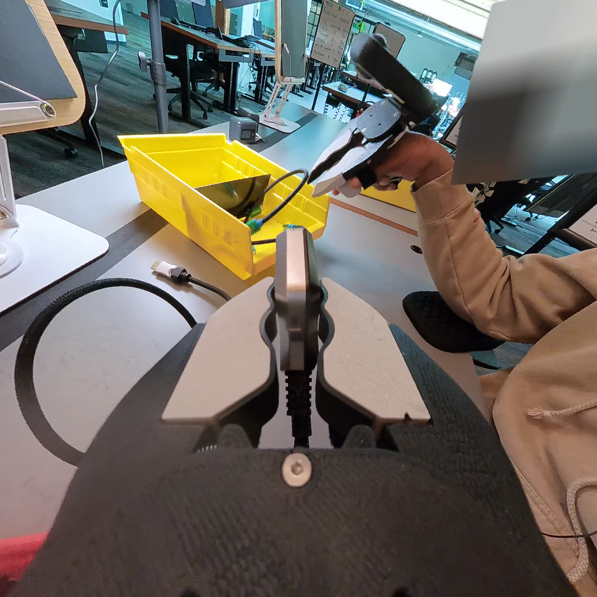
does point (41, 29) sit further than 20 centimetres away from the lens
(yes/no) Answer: Yes.
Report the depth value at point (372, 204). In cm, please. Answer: About 73.3 centimetres.
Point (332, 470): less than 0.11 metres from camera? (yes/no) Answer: Yes.
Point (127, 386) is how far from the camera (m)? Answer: About 0.250 metres.
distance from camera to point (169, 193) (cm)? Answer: About 38.2 centimetres.
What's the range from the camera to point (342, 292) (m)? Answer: About 0.113 metres.
